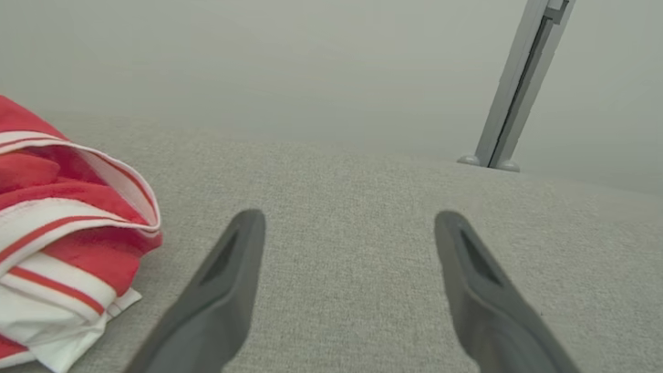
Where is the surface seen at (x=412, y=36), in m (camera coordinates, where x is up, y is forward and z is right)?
(0.218, 0.656, 0.119)

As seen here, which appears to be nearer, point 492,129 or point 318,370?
point 318,370

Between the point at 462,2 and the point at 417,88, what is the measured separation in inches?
5.45

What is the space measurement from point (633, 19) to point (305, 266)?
63.2 cm

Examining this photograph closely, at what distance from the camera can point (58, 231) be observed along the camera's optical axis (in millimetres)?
198

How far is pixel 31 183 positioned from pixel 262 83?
20.83 inches

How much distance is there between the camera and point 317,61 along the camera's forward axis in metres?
0.688

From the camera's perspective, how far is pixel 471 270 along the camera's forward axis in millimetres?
82

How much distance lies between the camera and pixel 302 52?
0.683 metres

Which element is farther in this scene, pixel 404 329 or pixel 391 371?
pixel 404 329

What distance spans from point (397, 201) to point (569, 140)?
505mm

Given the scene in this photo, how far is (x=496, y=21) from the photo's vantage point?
0.635m

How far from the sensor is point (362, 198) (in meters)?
0.354

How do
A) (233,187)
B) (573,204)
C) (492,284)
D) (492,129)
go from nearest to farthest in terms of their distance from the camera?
(492,284), (233,187), (573,204), (492,129)

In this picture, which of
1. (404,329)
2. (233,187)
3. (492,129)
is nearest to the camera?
(404,329)

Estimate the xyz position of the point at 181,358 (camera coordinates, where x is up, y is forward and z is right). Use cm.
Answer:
(-2.7, 7.0, -2.3)

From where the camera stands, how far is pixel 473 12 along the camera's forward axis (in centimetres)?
63.1

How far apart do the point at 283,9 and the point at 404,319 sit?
532 millimetres

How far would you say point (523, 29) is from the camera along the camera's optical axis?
2.099ft

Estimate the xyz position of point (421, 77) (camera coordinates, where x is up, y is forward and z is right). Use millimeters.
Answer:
(167, 684, 138)

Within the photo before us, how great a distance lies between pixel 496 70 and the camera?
670mm

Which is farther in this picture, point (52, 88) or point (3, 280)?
point (52, 88)

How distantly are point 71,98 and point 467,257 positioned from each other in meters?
0.819
